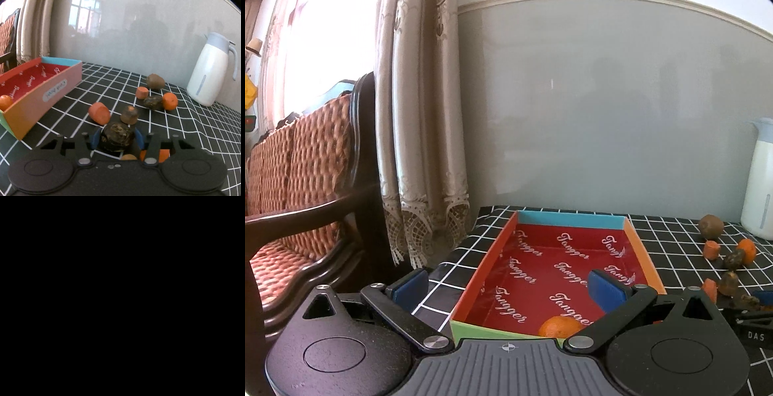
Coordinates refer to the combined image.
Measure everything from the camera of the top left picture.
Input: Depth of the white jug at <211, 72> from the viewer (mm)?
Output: 261 millimetres.
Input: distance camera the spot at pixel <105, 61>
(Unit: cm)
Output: 47.4 centimetres.
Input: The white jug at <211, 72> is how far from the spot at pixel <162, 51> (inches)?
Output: 8.2 inches.
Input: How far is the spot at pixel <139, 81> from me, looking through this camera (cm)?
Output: 36.9 centimetres.
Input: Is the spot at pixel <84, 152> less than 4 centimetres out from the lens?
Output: Nope.
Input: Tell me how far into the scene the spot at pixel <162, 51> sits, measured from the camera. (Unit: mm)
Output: 389 millimetres.
